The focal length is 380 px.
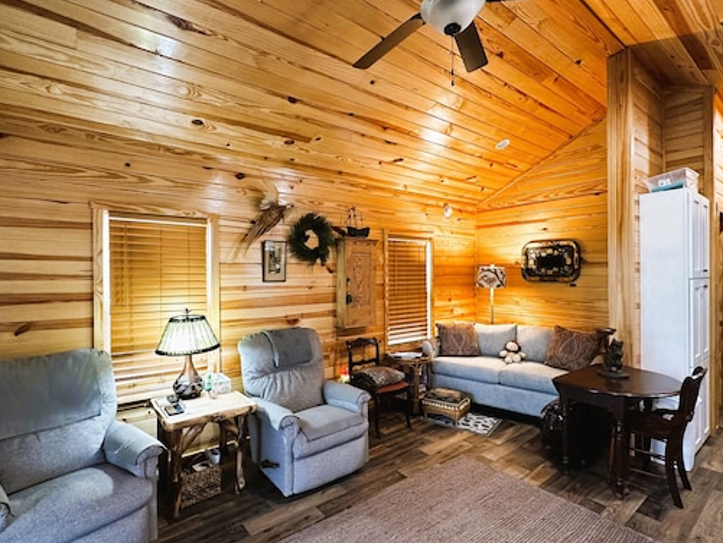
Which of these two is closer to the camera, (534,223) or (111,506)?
(111,506)

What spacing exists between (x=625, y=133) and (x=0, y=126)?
183 inches

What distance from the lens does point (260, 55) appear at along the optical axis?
2493 mm

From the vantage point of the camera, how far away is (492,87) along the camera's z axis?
3400 millimetres

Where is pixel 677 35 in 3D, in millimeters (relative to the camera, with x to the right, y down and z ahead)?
(2293, -1718, 2877)

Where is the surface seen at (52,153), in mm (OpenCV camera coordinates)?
(-2133, -811, 2585)

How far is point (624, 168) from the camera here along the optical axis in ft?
11.0

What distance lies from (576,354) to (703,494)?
1.51m

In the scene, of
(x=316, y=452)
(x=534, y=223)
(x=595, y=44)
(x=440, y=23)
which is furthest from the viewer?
(x=534, y=223)

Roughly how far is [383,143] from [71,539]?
3.62 metres

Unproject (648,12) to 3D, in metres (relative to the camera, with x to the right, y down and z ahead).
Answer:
(1.93, -1.75, 2.66)

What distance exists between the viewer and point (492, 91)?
3.46 m

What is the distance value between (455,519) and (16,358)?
118 inches

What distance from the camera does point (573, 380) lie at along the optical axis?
3.03 metres

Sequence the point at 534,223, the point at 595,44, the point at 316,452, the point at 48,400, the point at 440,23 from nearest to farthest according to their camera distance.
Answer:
the point at 440,23 → the point at 48,400 → the point at 316,452 → the point at 595,44 → the point at 534,223

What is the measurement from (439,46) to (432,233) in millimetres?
2676

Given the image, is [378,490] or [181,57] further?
[378,490]

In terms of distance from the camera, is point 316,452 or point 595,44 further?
point 595,44

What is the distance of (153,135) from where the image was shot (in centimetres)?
288

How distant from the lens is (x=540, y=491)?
278cm

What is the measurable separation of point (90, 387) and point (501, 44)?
377 cm

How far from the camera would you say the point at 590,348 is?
4039 mm

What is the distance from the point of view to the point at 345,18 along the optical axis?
7.92 feet
